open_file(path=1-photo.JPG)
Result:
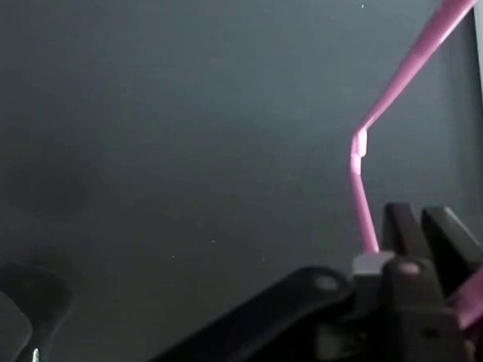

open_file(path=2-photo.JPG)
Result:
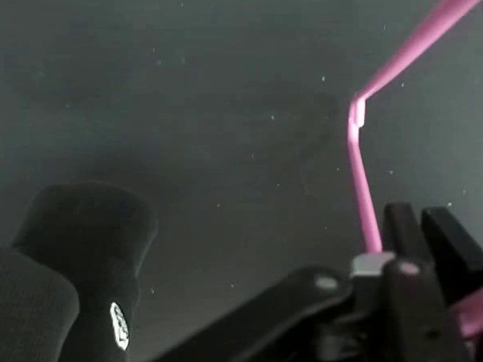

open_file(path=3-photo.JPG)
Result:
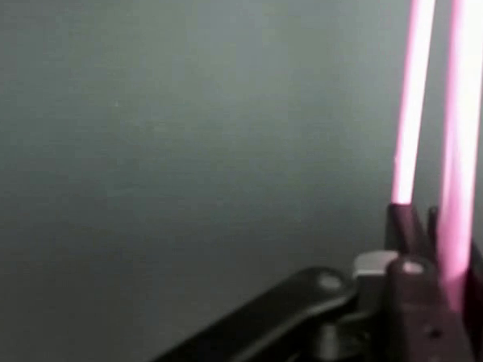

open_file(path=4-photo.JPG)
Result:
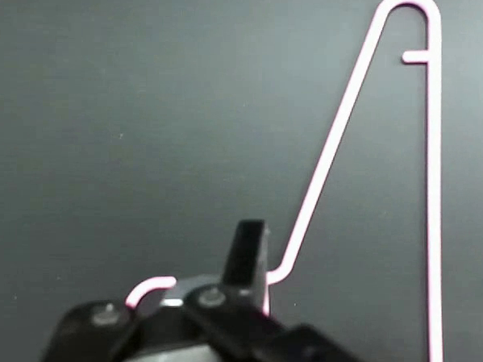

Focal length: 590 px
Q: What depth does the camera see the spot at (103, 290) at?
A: 399 mm
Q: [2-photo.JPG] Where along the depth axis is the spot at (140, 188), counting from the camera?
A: 455 mm
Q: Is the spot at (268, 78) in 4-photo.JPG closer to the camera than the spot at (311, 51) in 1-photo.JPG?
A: yes
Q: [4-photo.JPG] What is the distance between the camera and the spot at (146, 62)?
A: 385 mm
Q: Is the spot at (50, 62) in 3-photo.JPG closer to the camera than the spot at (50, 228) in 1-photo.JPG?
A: yes
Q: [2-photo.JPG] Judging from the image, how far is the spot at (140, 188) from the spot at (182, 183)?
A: 31 mm
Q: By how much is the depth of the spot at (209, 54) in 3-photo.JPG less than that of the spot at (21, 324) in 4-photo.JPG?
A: 118 mm
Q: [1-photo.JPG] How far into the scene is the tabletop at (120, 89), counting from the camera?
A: 581 mm
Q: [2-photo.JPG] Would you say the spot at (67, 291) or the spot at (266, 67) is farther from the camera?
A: the spot at (266, 67)
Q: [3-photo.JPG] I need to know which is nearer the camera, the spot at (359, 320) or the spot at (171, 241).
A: the spot at (359, 320)
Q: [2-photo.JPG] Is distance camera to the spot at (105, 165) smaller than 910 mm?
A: yes
